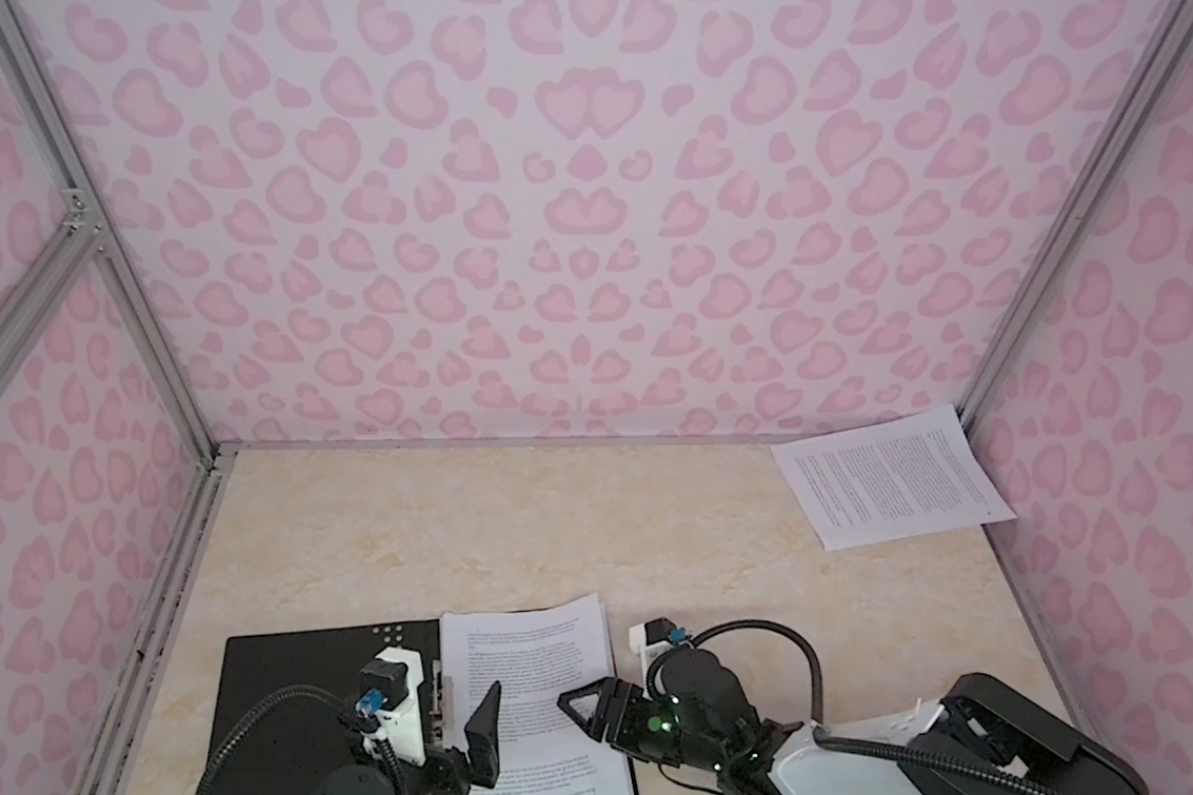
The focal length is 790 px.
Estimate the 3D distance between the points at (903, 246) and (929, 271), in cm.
5.7
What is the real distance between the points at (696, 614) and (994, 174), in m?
0.643
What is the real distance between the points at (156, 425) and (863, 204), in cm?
101.1
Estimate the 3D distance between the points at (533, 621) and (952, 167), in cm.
74.9
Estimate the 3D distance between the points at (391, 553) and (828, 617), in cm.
59.9
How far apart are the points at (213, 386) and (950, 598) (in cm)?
109.1
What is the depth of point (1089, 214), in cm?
95.1
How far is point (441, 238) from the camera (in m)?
1.012
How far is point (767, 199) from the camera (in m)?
0.980
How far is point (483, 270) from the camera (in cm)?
104.6
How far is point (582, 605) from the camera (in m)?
1.013
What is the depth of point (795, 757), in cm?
65.1
